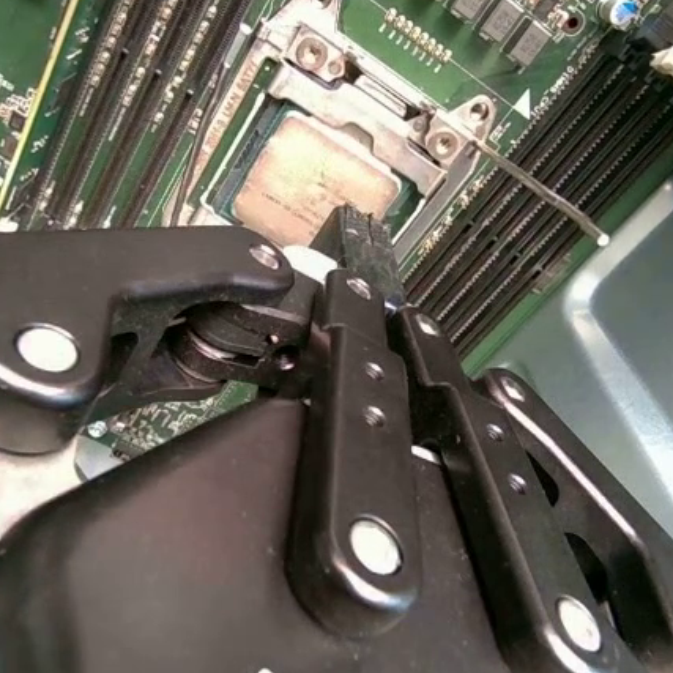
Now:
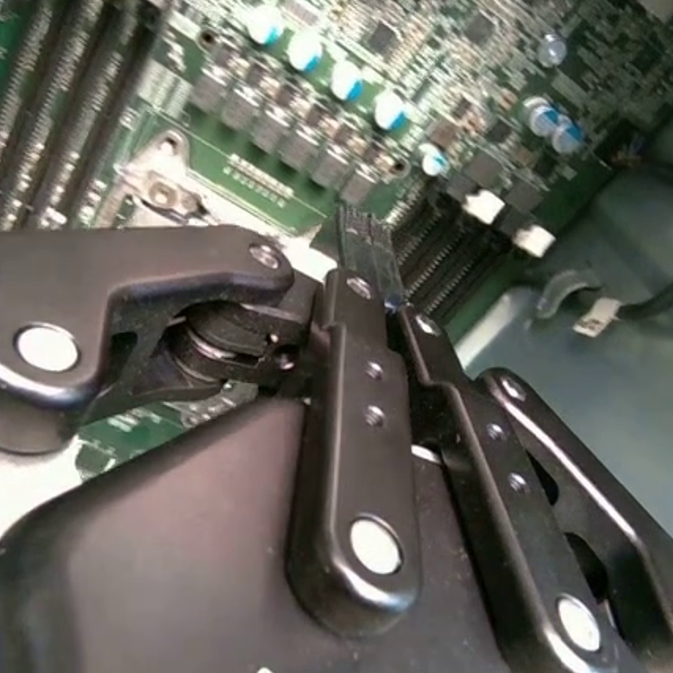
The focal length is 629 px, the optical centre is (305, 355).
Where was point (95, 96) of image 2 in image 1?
out of view
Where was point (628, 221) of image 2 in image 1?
out of view
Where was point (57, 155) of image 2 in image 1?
[193, 8]
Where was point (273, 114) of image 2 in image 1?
out of view
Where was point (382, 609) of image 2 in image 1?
on the gripper
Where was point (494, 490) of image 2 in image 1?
on the gripper
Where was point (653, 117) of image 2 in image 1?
out of view
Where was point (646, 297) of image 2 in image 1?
out of view
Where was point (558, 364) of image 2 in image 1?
out of view
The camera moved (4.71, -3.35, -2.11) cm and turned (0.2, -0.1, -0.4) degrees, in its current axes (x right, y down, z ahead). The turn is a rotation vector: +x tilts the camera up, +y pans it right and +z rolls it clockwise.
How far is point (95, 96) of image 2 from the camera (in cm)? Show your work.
Match in image 1: out of view, so can't triangulate
Estimated depth ≈ 18.3 cm
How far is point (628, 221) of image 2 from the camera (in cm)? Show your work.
Match in image 1: out of view, so can't triangulate
Estimated depth ≈ 18.3 cm
